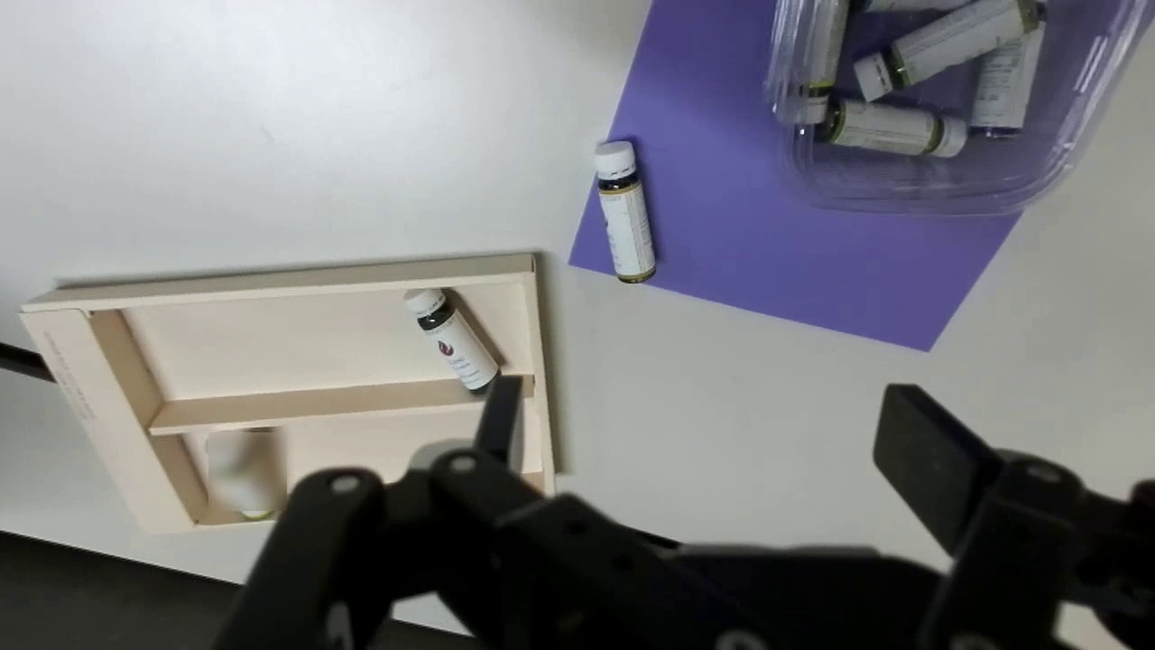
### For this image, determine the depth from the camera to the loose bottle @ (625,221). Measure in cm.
~36.5 cm.

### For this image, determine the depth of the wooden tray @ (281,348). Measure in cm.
~41.6 cm.

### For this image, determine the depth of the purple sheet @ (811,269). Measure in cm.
~41.6 cm.

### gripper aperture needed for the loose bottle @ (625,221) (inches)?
~1.0 in.

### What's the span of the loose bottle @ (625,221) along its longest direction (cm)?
~8.1 cm.

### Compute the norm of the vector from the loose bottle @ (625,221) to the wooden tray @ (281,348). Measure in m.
~0.231 m.

